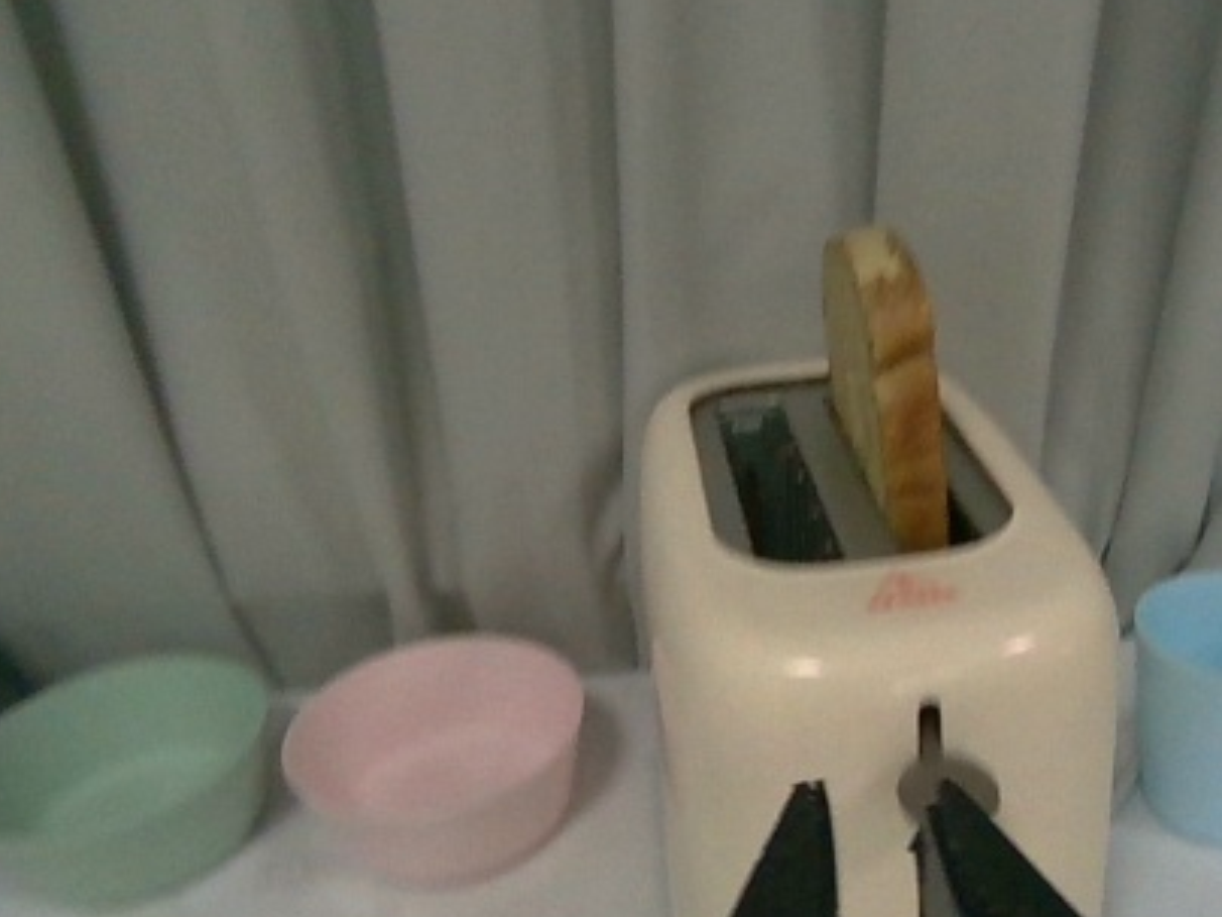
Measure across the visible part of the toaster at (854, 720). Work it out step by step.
Actual size: about 12.4 cm
Opposite edges: (662, 743), (1116, 691)
Apparent size = sqrt((1116 - 662)^2 + (743 - 691)^2) = 457 px
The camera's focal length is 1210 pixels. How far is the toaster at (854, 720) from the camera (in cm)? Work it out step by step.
Distance = focal length * actual size / apparent size = 1210 * 12.4 / 457 = 32.8 cm
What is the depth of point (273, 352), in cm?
48.4
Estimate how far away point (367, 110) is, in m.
0.439
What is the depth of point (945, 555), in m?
0.336
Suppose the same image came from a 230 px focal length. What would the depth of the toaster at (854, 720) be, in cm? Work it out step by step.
Distance = focal length * actual size / apparent size = 230 * 12.4 / 457 = 6.2 cm
